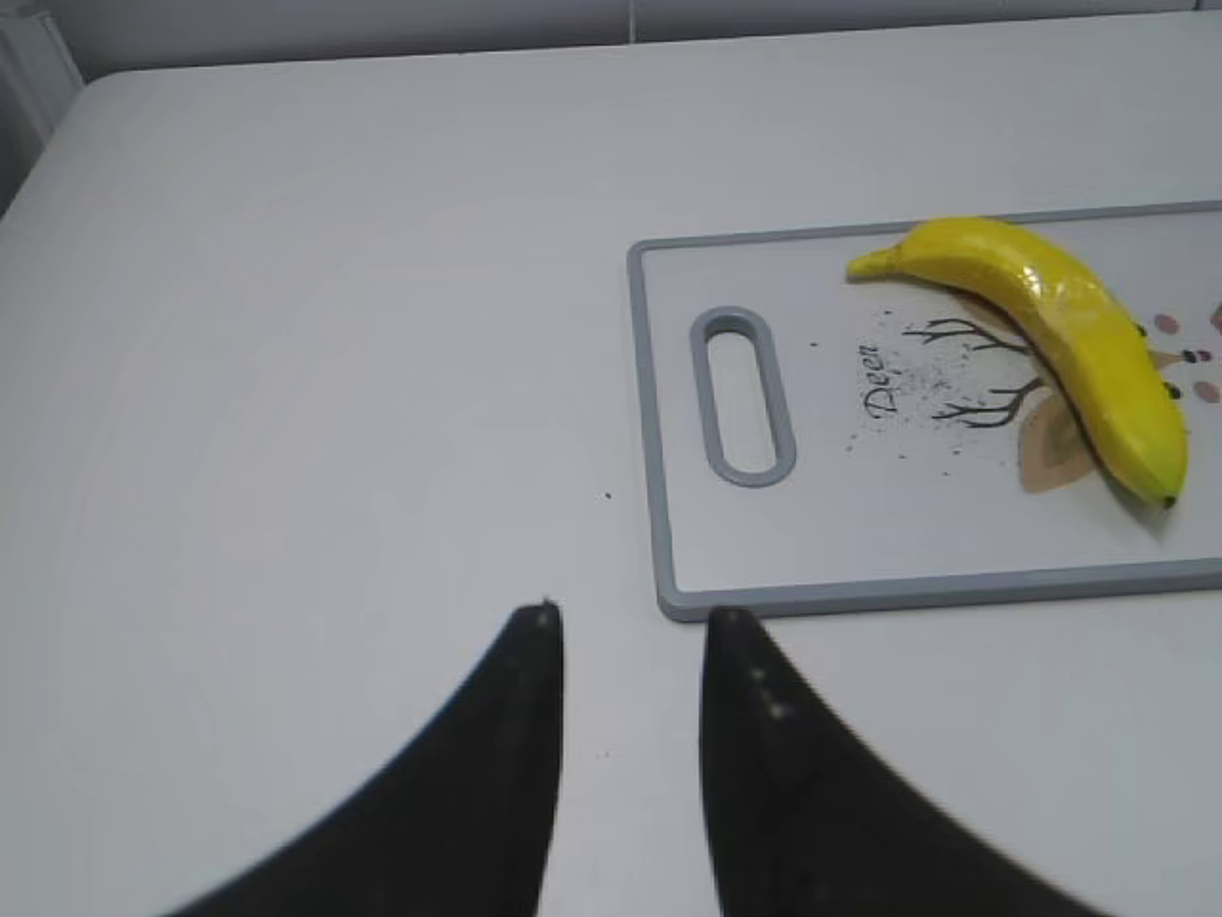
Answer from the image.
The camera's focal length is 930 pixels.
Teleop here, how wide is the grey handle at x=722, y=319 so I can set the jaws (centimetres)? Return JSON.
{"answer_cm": 3.9}

